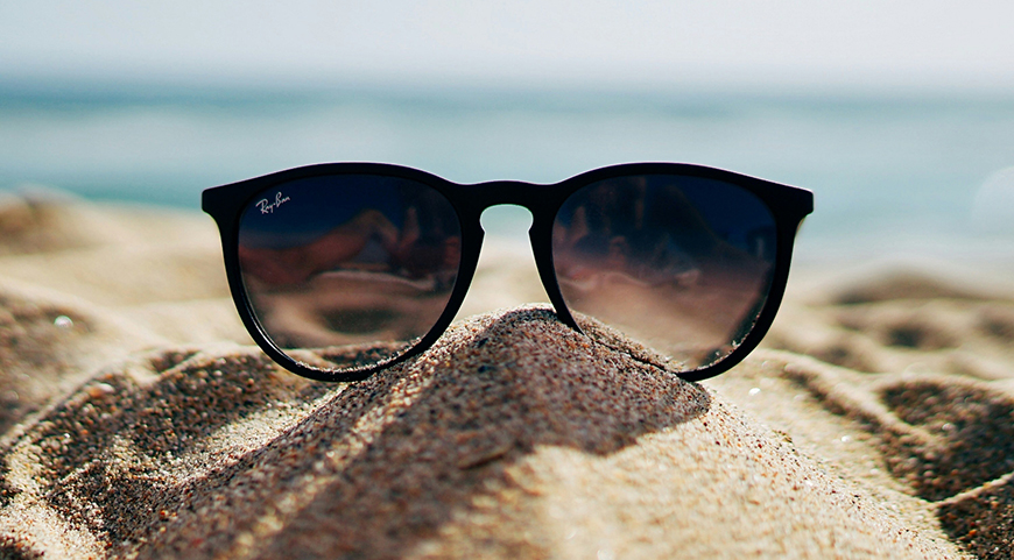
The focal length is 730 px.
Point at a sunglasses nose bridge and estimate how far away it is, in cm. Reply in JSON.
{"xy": [506, 195], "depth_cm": 17.1}
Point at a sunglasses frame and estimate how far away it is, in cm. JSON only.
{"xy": [472, 242], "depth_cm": 17.4}
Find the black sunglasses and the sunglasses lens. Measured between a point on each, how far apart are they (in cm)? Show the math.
Black sunglasses: pixel (427, 242), depth ≈ 17.5 cm
Sunglasses lens: pixel (349, 266), depth ≈ 17.9 cm
Offset in the image plane ≈ 2.0 cm
Depth offset = 17.9 - 17.5 = 0.4 cm
Total distance = √(offset in the image plane² + depth offset²) = √(2.0² + 0.4²) = 2.0 cm
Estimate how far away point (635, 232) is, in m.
0.18
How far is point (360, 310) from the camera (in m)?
0.18
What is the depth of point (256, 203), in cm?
17.1
